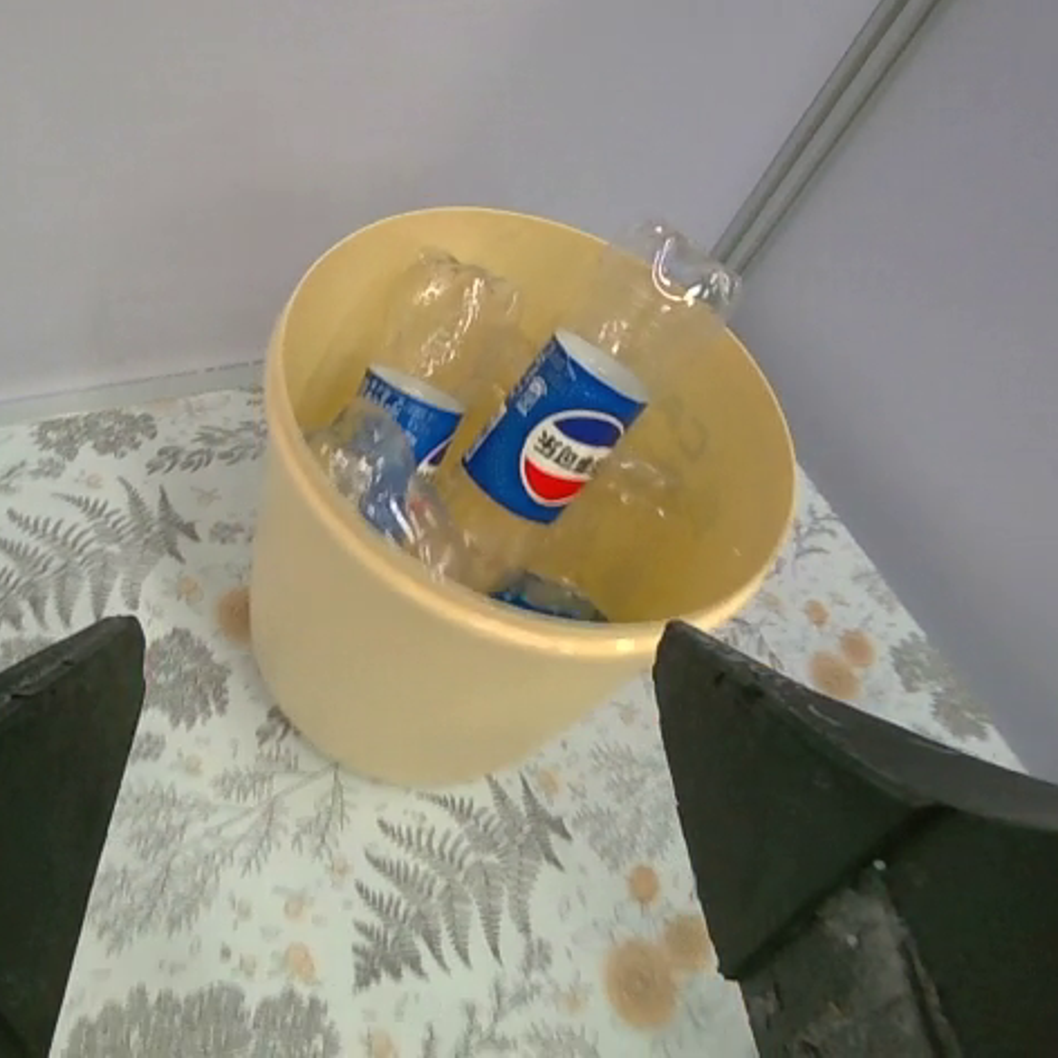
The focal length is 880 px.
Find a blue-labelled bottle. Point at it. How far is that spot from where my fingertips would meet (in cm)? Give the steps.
Where the fingertips would meet: at (393, 641), depth ≈ 14.9 cm
Blue-labelled bottle: at (657, 290), depth ≈ 39.2 cm
Forward = object depth - fingertip depth = 39.2 - 14.9 = 24.3 cm
Right of the fingertips ≈ 11.6 cm
Down from the fingertips ≈ -12.6 cm
Total distance = √(forward² + right² + down²) = √(24.3² + 11.6² + (-12.6)²) = 29.7 cm
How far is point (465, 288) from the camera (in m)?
0.430
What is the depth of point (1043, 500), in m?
0.635
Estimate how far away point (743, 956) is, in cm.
10.9
